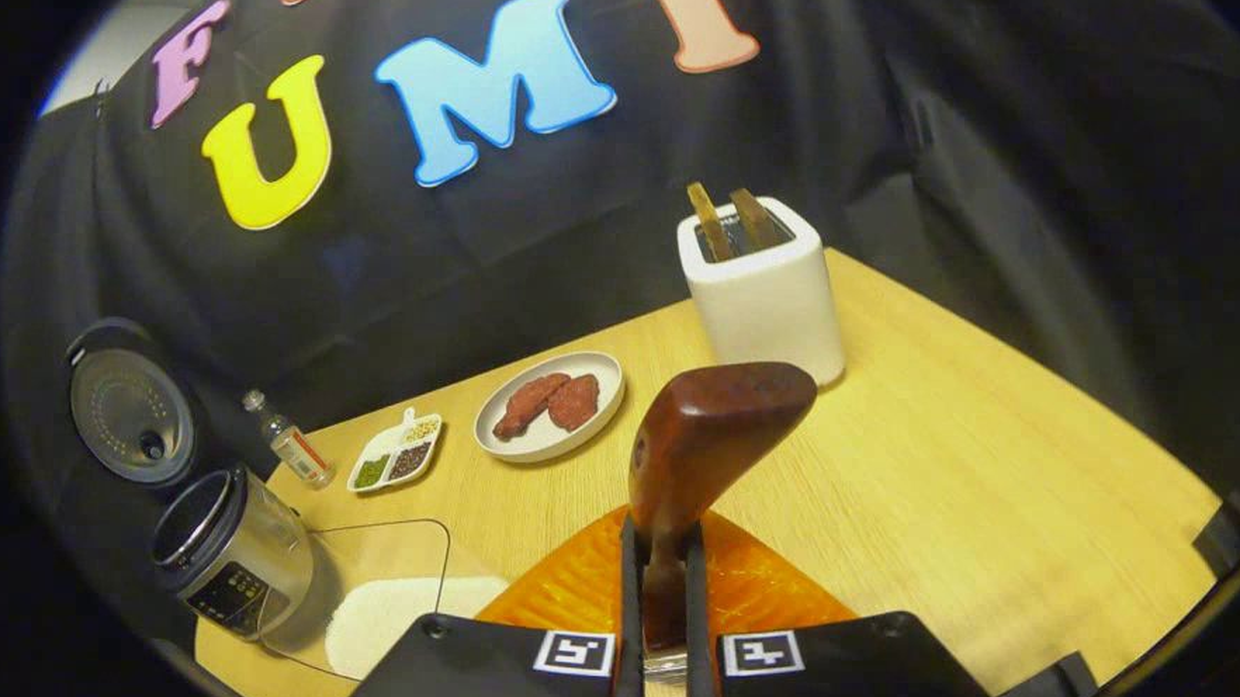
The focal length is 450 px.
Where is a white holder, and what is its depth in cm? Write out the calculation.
Location: (764, 300)
Opposite edges: (698, 314), (828, 281)
Apparent size = √((828 - 698)² + (314 - 281)²) = 134 px
True size ≈ 11.3 cm
Distance from the camera = focal length × true size / apparent size = 450 × 11.3 / 134 = 37.9 cm
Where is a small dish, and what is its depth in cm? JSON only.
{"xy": [544, 443], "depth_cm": 48.1}
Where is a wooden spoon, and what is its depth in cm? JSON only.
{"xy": [726, 408], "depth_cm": 7.6}
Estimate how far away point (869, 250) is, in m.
0.848
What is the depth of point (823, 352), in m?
0.386
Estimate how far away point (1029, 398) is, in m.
0.283
